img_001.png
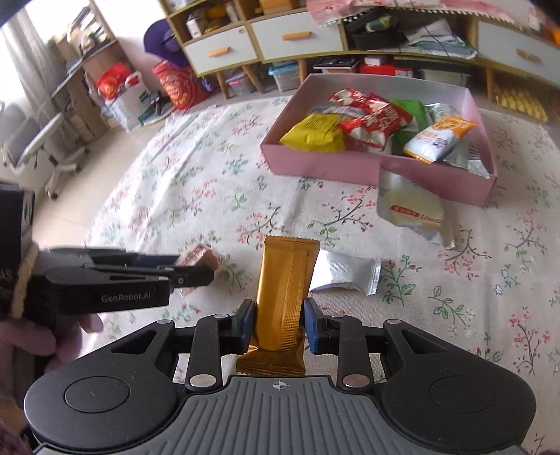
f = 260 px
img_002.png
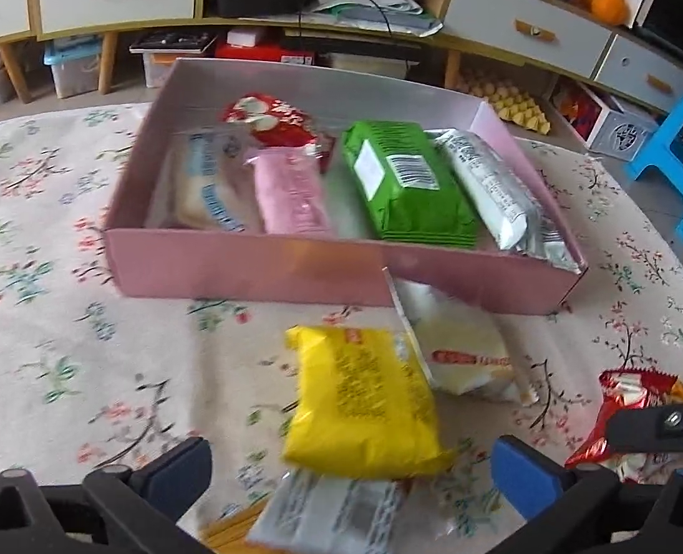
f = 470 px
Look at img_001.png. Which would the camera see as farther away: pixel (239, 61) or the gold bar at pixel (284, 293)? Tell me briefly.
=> Pixel (239, 61) lies farther out.
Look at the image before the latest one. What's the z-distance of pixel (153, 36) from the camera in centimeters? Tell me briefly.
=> Its depth is about 92.9 centimeters.
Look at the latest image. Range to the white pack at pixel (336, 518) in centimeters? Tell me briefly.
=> Roughly 13.7 centimeters.
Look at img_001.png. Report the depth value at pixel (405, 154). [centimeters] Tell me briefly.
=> 23.0 centimeters, roughly.
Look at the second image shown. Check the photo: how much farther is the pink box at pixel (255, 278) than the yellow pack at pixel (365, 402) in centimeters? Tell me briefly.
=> The pink box at pixel (255, 278) is farther by 5.3 centimeters.
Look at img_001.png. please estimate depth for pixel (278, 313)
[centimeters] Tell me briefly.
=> The camera is 13.1 centimeters from pixel (278, 313).
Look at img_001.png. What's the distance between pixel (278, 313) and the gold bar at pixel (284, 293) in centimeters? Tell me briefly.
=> About 1.1 centimeters apart.
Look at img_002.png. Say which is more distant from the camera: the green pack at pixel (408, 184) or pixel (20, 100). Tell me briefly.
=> Pixel (20, 100) lies farther out.
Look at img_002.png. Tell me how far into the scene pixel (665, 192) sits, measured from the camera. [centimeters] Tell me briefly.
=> Roughly 118.7 centimeters.
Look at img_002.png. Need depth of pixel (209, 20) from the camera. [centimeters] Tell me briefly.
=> I'd estimate 87.2 centimeters.
